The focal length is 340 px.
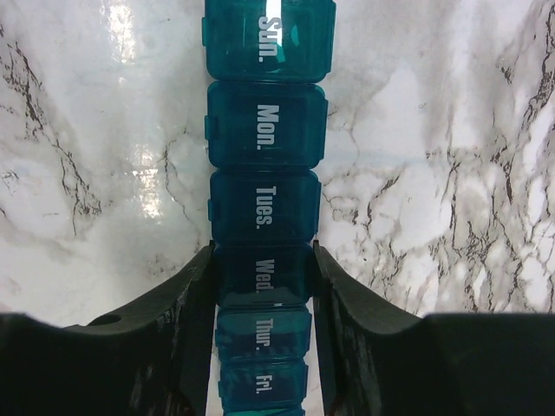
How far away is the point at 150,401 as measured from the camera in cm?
6.3

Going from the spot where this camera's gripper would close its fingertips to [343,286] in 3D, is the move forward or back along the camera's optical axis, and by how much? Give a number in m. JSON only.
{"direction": "back", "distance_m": 0.053}

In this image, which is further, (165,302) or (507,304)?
(507,304)

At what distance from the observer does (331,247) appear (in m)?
0.159

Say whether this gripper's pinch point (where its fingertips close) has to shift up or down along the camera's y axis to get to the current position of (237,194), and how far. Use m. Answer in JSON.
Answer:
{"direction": "up", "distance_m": 0.025}

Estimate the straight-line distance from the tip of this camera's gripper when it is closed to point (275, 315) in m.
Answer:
0.027

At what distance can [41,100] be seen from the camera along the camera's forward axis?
125 millimetres

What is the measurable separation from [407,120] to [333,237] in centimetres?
6.0

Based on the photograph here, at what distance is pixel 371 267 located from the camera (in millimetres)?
165

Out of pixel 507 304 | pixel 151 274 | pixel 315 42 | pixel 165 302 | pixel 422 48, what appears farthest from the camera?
pixel 507 304

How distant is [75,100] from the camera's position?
0.413 ft

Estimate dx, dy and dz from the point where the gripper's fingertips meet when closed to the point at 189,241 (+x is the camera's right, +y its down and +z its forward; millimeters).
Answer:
(-34, -6, 2)

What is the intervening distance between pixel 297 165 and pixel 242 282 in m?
0.049

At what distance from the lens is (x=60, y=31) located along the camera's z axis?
0.118 meters

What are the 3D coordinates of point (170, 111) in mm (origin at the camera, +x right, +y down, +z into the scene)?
(-42, -38, 131)

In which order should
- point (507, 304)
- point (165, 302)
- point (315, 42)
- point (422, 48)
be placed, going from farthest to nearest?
1. point (507, 304)
2. point (422, 48)
3. point (315, 42)
4. point (165, 302)

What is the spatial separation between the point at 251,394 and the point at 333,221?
82 mm

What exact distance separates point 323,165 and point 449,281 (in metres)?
0.092

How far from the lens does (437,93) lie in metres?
0.138

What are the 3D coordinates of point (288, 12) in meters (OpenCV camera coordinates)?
(0.003, -0.061, 0.104)

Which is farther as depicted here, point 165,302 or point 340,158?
point 340,158

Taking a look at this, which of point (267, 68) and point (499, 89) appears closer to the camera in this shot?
point (267, 68)

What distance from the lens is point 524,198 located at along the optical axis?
0.160m

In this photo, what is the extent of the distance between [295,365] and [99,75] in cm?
13.7

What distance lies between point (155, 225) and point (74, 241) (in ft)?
0.117

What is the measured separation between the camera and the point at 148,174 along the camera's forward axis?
13.8cm

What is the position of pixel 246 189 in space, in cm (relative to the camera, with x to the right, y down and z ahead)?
(-1.2, -0.7, 12.0)
